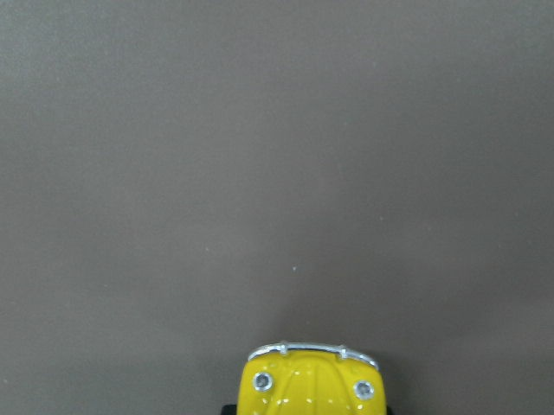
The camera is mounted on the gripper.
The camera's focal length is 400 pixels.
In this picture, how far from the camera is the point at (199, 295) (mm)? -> Roughly 162 mm from the viewpoint.
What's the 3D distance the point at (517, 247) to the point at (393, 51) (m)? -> About 0.090 m, straight-line.
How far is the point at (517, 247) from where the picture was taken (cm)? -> 15.6 cm, roughly.
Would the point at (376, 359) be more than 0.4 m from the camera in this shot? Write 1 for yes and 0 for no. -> 0
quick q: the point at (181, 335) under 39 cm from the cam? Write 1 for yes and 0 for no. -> 1
